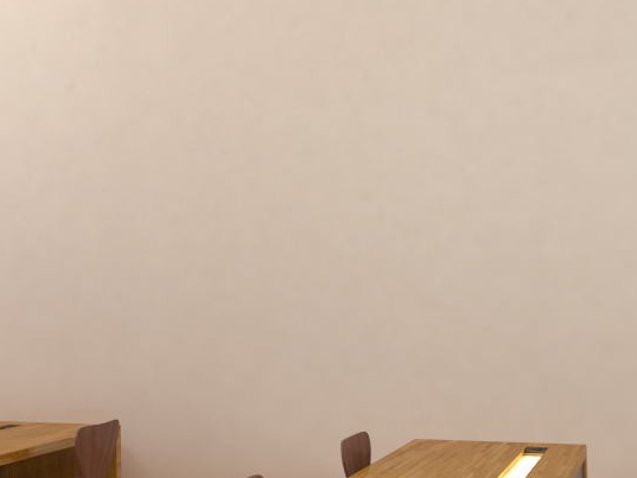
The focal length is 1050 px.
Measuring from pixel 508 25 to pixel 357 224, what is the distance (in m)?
1.48

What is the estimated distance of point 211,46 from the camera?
6839 millimetres

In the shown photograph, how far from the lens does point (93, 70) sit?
23.3ft

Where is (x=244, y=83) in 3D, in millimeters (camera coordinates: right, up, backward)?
(-474, 1000, -6754)

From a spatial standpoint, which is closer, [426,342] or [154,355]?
[426,342]

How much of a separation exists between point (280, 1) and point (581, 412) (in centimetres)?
311

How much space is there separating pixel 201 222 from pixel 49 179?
1196 mm

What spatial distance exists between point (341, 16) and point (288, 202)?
3.95ft

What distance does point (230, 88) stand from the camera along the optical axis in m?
6.78

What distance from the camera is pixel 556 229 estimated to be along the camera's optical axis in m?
6.09

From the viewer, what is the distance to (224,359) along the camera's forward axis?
22.0ft

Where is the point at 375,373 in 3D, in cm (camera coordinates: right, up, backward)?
(34, -81, -640)

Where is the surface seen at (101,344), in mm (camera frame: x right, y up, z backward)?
(-1456, -708, -6999)

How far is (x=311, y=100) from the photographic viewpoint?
21.7 feet

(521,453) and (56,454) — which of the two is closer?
(521,453)

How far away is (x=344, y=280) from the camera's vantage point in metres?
6.48

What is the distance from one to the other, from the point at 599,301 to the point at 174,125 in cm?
290

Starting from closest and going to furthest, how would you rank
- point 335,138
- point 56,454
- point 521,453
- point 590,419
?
point 521,453 < point 56,454 < point 590,419 < point 335,138

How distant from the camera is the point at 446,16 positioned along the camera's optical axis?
6354 mm

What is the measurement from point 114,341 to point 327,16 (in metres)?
2.54

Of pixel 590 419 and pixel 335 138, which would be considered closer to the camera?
pixel 590 419

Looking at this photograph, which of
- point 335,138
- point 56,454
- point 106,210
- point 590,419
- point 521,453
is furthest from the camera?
point 106,210

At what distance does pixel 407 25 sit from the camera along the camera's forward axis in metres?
6.43
